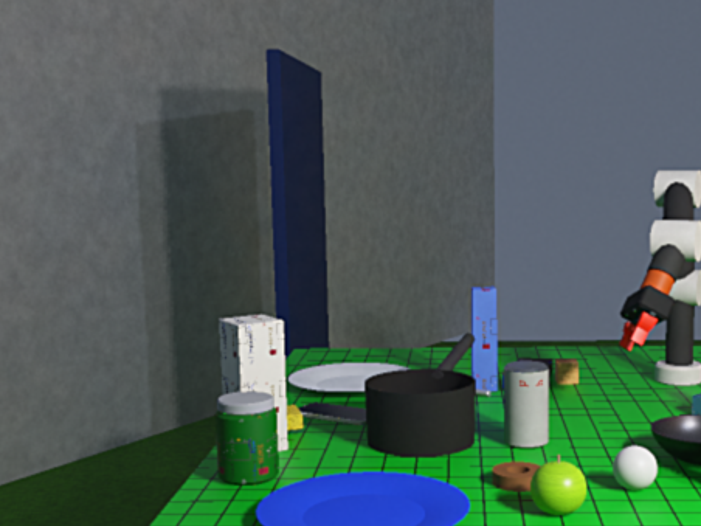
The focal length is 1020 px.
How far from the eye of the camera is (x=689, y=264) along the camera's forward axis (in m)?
1.842

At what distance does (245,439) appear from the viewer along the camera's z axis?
1.365 meters

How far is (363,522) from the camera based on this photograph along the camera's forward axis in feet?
3.986

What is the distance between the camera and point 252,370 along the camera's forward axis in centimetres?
149.9

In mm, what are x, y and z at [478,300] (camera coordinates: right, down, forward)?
(231, 68, 1844)

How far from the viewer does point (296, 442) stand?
1574 mm

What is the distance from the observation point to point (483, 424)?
1.644 metres

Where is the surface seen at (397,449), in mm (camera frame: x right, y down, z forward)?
(68, 272, 1485)

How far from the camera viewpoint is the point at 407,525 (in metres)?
1.199

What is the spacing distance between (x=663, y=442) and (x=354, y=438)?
0.472m

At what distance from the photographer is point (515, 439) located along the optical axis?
4.919 ft

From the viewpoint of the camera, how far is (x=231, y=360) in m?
1.516

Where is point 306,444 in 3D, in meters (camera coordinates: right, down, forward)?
(-0.068, 0.277, 1.563)
